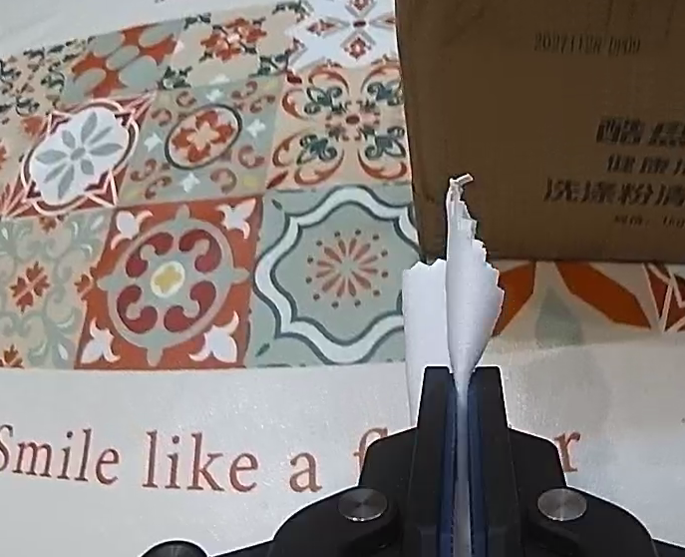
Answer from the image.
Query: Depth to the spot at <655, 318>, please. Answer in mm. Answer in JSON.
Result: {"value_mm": 247}
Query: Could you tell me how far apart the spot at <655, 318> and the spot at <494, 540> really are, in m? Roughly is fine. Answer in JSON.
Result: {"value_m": 0.21}
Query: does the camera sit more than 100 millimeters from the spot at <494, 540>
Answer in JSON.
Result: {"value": false}
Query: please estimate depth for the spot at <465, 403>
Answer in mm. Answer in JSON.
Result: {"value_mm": 106}
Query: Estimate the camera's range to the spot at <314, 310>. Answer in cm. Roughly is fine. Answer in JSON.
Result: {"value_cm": 28}
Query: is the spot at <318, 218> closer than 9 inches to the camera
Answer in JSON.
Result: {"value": false}
